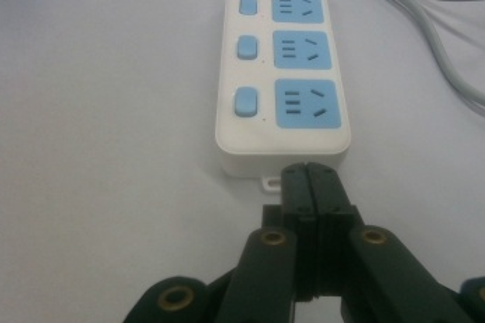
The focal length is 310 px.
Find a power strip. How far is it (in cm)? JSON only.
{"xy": [284, 105], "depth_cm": 16.6}
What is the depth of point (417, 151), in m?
0.19
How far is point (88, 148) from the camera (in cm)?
17.8
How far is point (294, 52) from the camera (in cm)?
18.5
